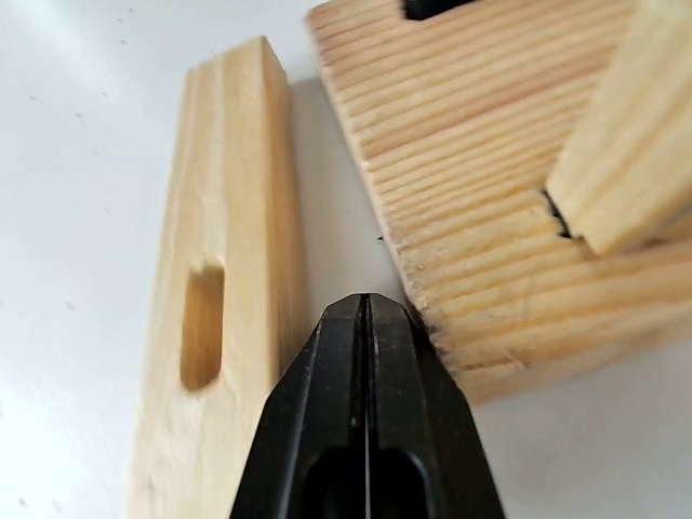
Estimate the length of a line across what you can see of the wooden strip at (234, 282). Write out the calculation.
Real size ≈ 4.5 cm
Edges: (158, 273), (304, 292)
Apparent size = sqrt((304 - 158)^2 + (292 - 273)^2) = 147 px
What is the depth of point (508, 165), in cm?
8.9
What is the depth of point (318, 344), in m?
0.068
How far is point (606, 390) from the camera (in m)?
0.082
